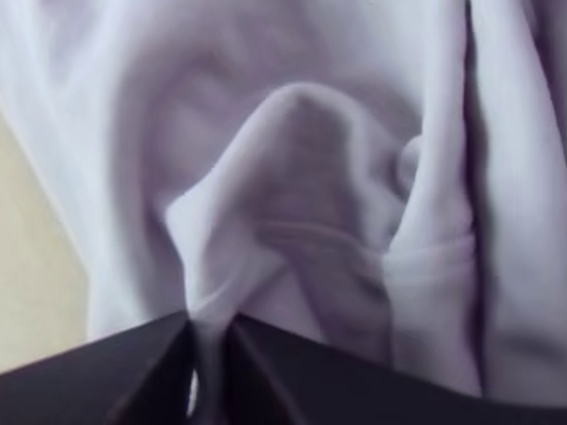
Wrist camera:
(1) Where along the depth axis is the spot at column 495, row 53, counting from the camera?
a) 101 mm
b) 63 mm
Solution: a) 101 mm
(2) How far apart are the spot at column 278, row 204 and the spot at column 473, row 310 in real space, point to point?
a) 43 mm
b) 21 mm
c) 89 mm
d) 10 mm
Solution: a) 43 mm
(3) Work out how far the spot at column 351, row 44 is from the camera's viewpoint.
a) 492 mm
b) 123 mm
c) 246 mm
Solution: b) 123 mm
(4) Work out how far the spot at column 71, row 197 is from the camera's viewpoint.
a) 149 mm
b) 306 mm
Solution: a) 149 mm
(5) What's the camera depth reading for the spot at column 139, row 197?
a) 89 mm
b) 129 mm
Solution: b) 129 mm
